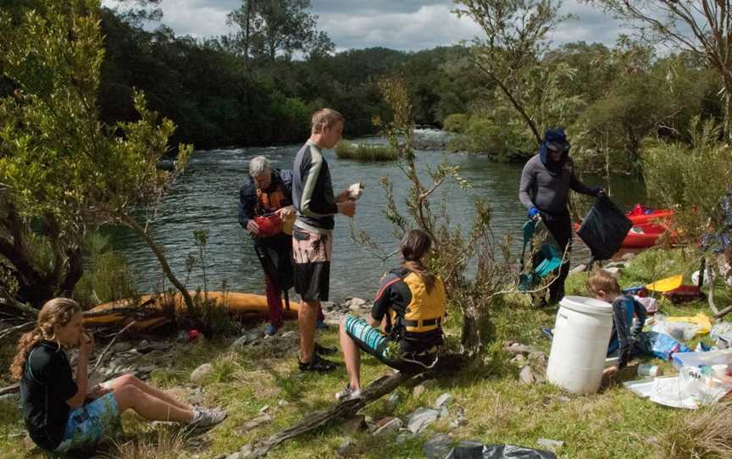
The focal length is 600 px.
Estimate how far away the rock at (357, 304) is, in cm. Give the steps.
Endpoints: (346, 305), (367, 302)
Actual size ≈ 32.0 cm
Size in pixels = √((367 - 346)² + (305 - 302)²) = 21 px
Distance from the camera = focal length × actual size / size in pixels = 600 × 32.0 / 21 = 914.3 cm
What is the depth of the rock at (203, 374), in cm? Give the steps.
Endpoints: (190, 381), (211, 364)
Actual size ≈ 22.9 cm
Size in pixels = √((211 - 190)² + (381 - 364)²) = 27 px
Distance from the camera = focal length × actual size / size in pixels = 600 × 22.9 / 27 = 508.9 cm
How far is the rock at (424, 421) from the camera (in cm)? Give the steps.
Endpoints: (409, 431), (437, 409)
Actual size ≈ 22.9 cm
Size in pixels = √((437 - 409)² + (431 - 409)²) = 36 px
Distance from the camera = focal length × actual size / size in pixels = 600 × 22.9 / 36 = 381.7 cm
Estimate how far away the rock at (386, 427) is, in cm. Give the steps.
Endpoints: (374, 435), (401, 419)
Actual size ≈ 19.8 cm
Size in pixels = √((401 - 374)² + (435 - 419)²) = 31 px
Distance from the camera = focal length × actual size / size in pixels = 600 × 19.8 / 31 = 383.2 cm
